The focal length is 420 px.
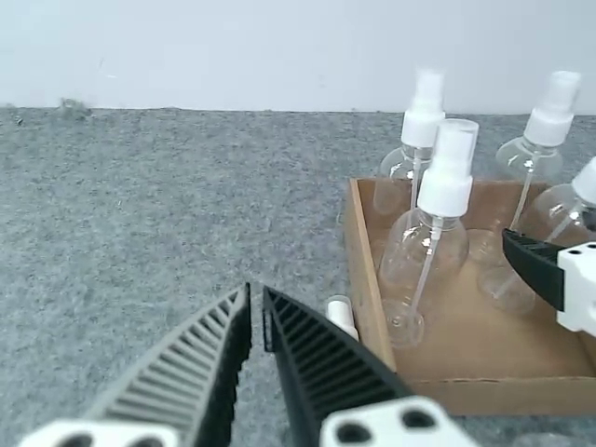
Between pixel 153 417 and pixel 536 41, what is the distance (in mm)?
563

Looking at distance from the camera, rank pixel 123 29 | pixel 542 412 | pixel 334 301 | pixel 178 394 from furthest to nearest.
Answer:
pixel 123 29 → pixel 334 301 → pixel 542 412 → pixel 178 394

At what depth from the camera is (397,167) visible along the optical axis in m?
0.283

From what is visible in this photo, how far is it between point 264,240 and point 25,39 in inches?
13.97

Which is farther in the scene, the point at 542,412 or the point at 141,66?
the point at 141,66

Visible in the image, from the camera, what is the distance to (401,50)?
1.599ft

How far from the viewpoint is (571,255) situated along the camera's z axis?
211 millimetres

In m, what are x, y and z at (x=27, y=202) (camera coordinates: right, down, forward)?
(-0.245, -0.022, 0.382)

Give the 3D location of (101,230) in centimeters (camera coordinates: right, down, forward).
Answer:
(-16.8, 0.3, 36.0)

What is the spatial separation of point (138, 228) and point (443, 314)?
261mm

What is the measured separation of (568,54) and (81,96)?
0.578 meters

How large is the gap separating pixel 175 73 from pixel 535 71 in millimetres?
431

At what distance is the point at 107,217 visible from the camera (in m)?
0.372

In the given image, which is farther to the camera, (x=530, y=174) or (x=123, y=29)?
(x=123, y=29)

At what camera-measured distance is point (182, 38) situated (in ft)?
1.524

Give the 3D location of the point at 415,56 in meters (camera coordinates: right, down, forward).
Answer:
(0.138, -0.199, 0.492)

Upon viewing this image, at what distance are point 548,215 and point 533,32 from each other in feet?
1.012

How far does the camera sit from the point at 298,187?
41.8 centimetres

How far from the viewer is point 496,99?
1.756ft

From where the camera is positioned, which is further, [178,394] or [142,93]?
[142,93]

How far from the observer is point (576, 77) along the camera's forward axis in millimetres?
261

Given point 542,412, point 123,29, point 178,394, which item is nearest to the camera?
point 178,394

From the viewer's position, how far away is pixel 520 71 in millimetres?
509
